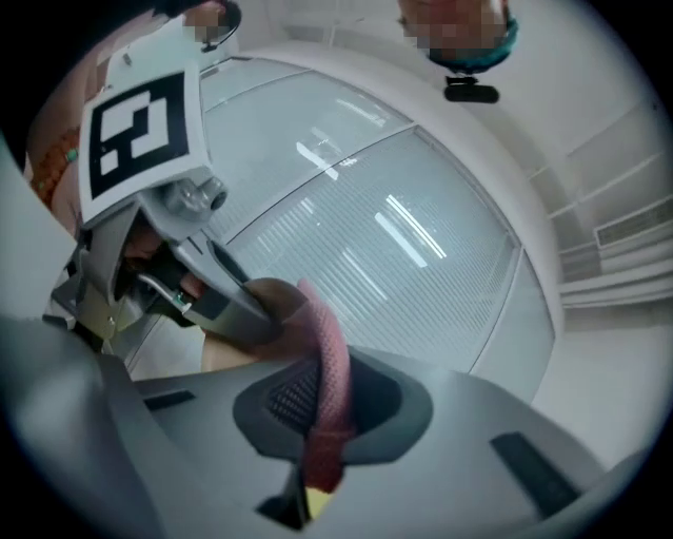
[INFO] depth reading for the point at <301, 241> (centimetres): 54
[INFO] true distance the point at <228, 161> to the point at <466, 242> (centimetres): 116
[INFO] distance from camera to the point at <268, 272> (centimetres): 51
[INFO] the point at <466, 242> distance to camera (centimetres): 62
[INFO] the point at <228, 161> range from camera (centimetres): 56
